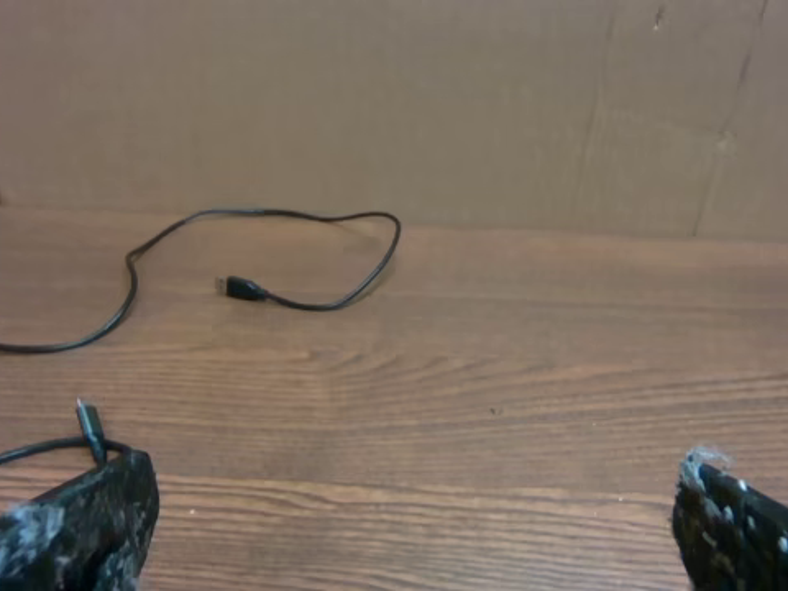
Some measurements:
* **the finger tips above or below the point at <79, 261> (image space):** below
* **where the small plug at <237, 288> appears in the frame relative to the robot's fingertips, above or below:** above
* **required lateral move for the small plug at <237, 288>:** left
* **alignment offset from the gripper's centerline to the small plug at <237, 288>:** left 0.162 meters and down 0.124 meters
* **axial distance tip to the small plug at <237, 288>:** 0.347 meters
